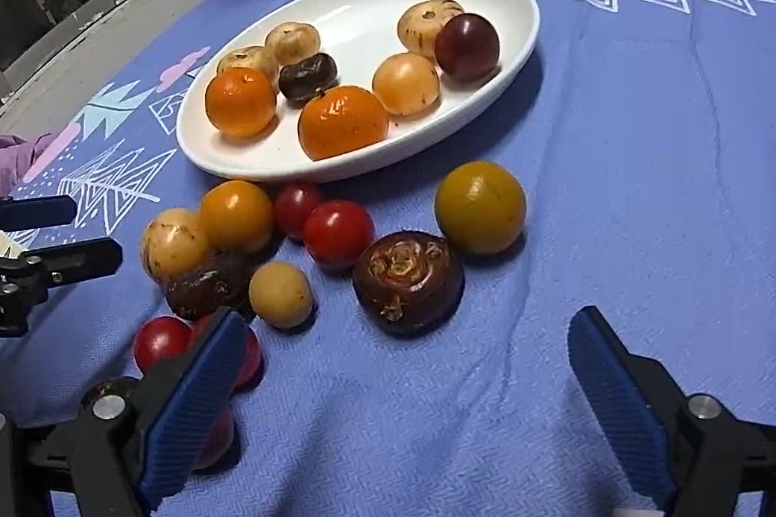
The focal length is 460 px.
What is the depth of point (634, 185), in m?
0.192
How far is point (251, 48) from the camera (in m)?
0.312
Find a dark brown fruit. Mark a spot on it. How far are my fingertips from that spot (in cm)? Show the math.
Where the fingertips would meet: at (409, 318), depth ≈ 12.9 cm
Dark brown fruit: at (406, 278), depth ≈ 16.7 cm
Ahead = object depth - fingertip depth = 16.7 - 12.9 = 3.8 cm
Right of the fingertips ≈ -0.1 cm
Down from the fingertips ≈ -0.5 cm
Total distance = √(ahead² + right² + down²) = √(3.8² + (-0.1)² + (-0.5)²) = 3.8 cm
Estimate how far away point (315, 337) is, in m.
0.182
